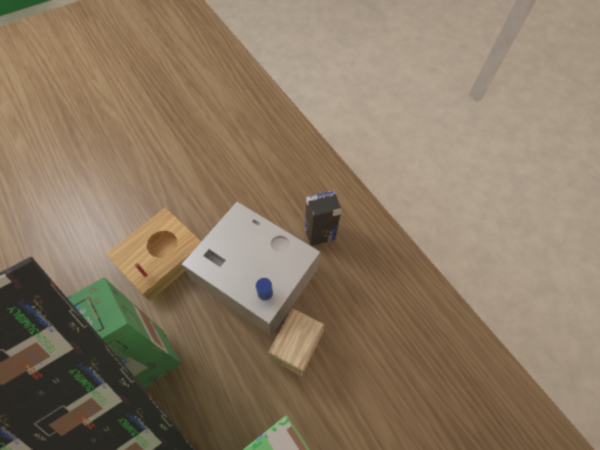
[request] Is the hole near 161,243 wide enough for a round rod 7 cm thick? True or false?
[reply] false
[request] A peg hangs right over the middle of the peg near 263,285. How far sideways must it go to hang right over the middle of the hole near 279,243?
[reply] about 5 cm
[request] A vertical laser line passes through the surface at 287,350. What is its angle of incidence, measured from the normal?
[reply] about 0 deg
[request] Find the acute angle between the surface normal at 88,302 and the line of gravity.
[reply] about 0 deg
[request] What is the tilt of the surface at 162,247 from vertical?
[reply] about 90 deg
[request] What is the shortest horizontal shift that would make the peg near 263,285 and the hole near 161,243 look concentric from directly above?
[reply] about 13 cm
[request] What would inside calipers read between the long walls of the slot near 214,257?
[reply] about 1 cm
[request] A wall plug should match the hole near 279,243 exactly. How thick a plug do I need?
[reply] about 2 cm
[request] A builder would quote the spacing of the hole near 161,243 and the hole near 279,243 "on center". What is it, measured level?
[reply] about 13 cm
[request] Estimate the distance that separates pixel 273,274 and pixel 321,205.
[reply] about 8 cm
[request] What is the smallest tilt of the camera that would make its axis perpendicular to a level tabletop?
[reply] about 29 deg
